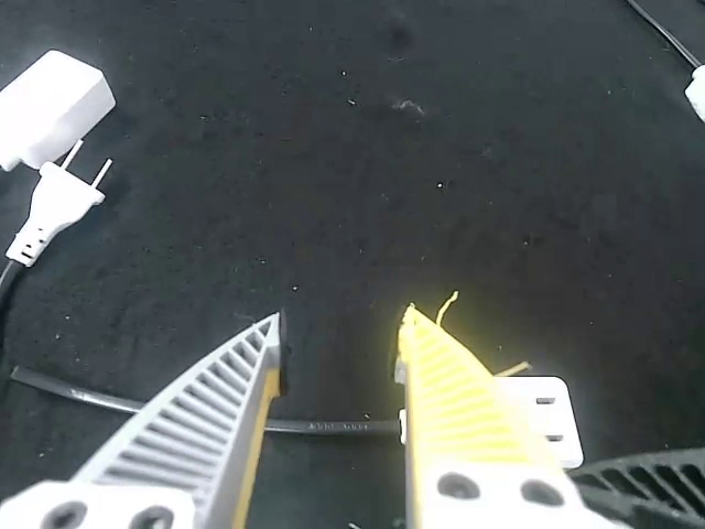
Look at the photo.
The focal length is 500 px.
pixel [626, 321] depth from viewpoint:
197 millimetres.
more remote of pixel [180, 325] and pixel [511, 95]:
Pixel [511, 95].
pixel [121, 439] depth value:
86 millimetres.
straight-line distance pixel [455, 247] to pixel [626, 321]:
71 millimetres.
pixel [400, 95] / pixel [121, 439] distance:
218 millimetres.
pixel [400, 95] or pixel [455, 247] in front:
Pixel [455, 247].
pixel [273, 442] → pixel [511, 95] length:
208 millimetres.
